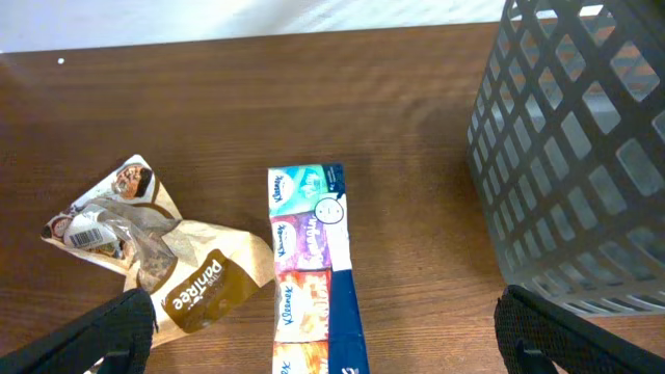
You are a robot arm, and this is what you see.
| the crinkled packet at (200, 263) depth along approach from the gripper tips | 0.170 metres |
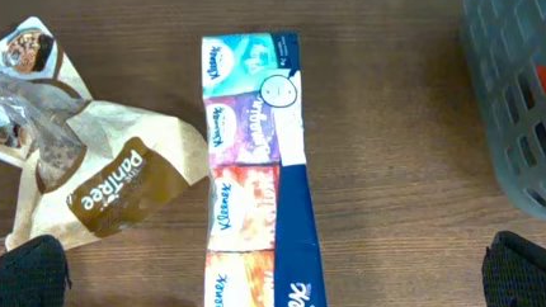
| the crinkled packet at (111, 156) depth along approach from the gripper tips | 0.177 metres |
